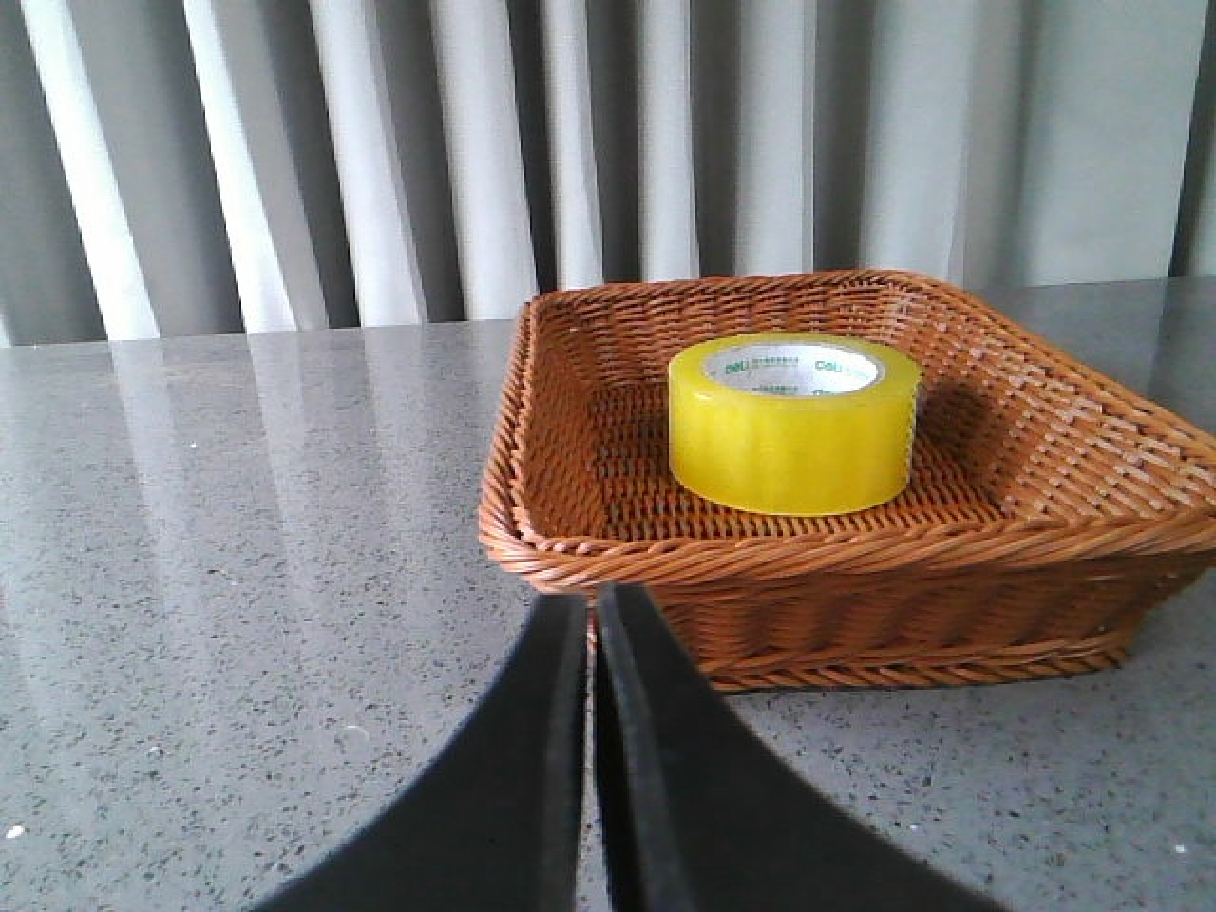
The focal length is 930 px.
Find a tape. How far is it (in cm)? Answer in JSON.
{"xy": [787, 422], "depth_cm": 38.0}
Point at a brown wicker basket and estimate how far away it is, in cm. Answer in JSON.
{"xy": [918, 607], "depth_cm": 28.7}
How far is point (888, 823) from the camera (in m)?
0.258
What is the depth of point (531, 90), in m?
0.739
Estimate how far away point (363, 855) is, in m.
0.063
